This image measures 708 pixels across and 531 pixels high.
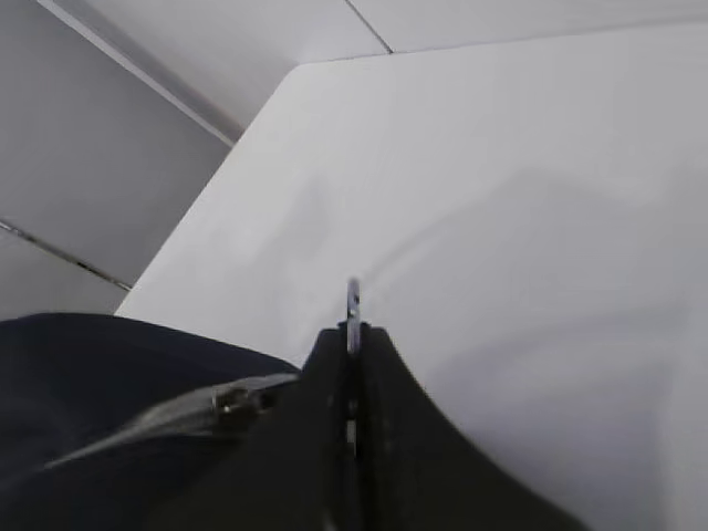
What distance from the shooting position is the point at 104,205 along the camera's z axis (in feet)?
3.32

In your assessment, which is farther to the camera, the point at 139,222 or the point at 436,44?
the point at 139,222

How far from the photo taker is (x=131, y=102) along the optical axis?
1028mm

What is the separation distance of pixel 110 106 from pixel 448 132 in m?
0.81

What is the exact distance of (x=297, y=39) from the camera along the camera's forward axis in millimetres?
609

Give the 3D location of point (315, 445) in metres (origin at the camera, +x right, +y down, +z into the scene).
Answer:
(-0.005, 0.027, 0.073)

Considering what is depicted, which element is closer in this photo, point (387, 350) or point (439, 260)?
point (387, 350)

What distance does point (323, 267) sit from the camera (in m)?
0.43

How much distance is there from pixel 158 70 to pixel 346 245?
70.1 cm

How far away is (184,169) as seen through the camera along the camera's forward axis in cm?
111.1

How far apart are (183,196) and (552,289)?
95.6 centimetres

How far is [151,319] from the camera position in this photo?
0.59 metres

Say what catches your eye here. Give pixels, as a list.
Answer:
- zipper slider (238,402)

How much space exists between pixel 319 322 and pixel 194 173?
2.693 ft

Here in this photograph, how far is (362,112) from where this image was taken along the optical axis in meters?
0.52

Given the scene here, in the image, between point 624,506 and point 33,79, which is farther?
point 33,79

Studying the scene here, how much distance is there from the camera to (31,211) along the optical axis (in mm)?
930

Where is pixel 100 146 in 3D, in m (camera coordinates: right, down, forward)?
(-0.468, -0.180, 0.998)
